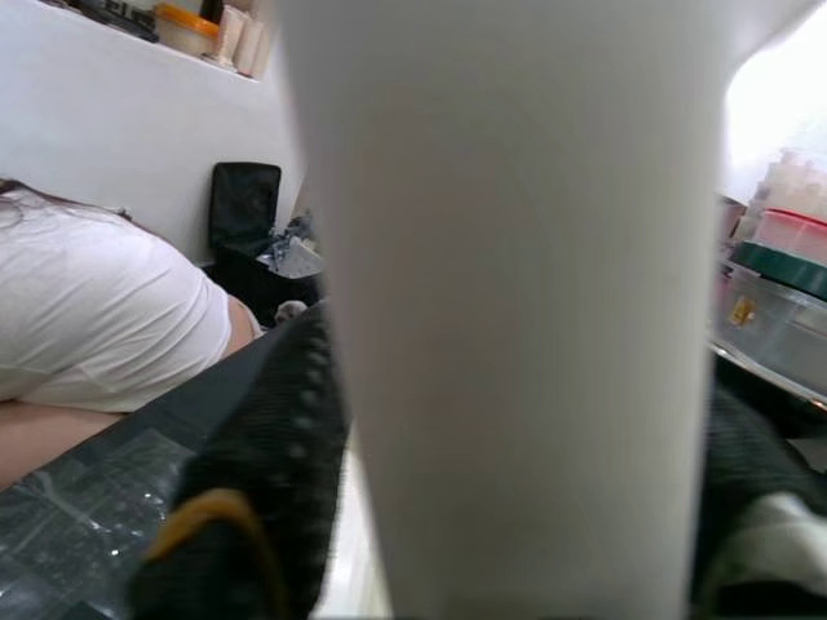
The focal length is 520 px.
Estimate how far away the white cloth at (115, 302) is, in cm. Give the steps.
True span: about 31.4 cm
Opposite edges: (115, 216), (115, 411)
Span in the image = 411 - 216 = 195 px
Distance = focal length * true span / span in the image = 520 * 31.4 / 195 = 83.7 cm
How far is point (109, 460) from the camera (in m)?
0.299
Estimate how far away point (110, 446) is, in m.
0.309
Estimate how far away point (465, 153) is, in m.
0.055
